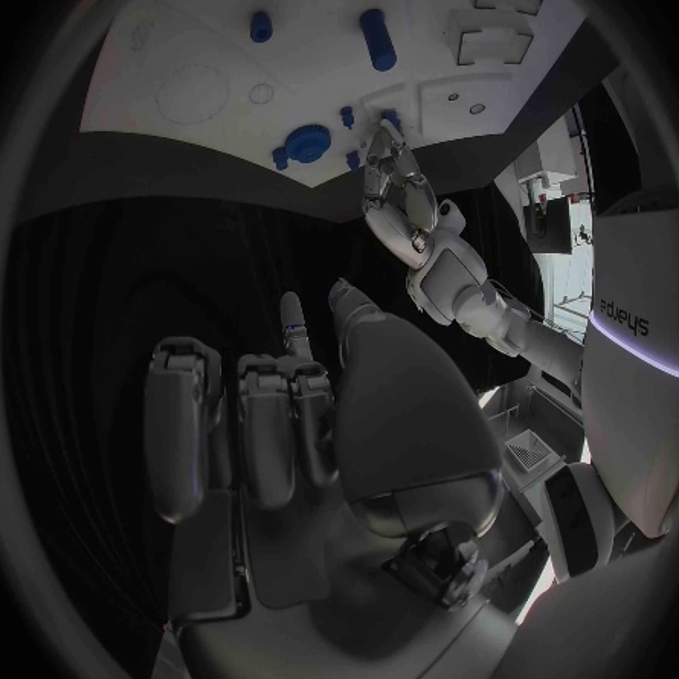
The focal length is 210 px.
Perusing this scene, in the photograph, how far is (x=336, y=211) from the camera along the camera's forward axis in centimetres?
66.3

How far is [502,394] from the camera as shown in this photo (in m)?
2.218

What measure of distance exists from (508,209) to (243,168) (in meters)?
1.745

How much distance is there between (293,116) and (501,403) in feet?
10.519

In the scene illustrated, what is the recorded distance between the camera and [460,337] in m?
1.115

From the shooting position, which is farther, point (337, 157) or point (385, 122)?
point (337, 157)

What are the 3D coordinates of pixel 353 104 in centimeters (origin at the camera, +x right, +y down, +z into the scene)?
(1.4, -21.3, 17.2)

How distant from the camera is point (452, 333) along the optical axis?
1.109 m

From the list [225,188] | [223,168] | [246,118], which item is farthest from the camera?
[225,188]

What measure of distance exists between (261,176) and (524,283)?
5.959 feet

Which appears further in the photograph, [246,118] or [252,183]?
[252,183]

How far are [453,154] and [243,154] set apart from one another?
399 millimetres

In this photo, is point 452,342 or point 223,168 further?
point 452,342

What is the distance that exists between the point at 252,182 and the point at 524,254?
1.824m

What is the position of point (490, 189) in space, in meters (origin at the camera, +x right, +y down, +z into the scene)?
(1.077, -0.855, 1.069)

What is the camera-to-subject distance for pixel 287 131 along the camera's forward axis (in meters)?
0.194

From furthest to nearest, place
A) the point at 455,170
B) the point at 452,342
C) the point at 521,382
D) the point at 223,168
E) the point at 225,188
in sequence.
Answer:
1. the point at 521,382
2. the point at 452,342
3. the point at 455,170
4. the point at 225,188
5. the point at 223,168

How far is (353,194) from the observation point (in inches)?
20.56

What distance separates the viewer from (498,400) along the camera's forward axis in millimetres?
2231

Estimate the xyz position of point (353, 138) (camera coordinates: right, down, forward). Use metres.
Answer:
(0.019, -0.234, 0.242)

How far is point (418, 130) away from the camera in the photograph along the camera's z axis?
229mm

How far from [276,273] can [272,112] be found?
693mm

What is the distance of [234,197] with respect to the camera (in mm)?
321
